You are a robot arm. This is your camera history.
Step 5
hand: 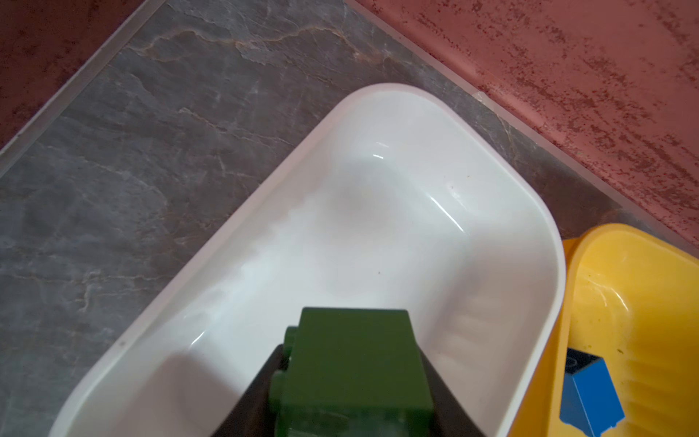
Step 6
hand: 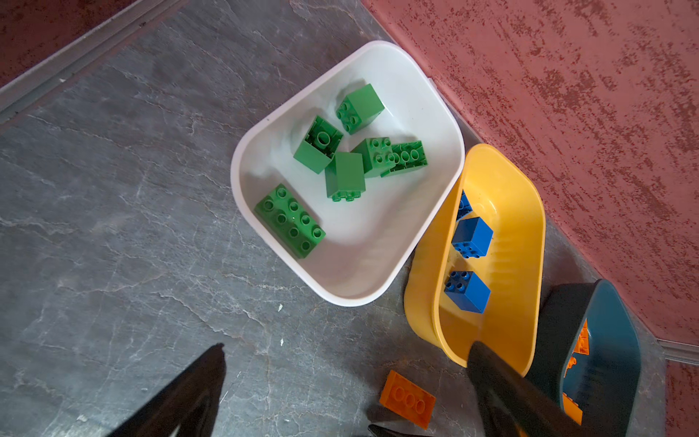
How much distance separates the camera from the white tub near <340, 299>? 0.194 m.
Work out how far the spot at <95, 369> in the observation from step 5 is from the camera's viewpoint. 0.092 m.
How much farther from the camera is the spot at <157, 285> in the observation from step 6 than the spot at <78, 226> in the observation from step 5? 0.045 m.
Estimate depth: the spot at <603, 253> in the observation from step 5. 0.188 m.
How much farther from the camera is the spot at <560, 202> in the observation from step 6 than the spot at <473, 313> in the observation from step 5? 0.292 m.
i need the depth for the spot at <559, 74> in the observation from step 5 0.214 m.
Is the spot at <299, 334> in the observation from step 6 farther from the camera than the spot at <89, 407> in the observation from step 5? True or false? True.
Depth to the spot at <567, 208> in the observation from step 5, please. 0.236 m.
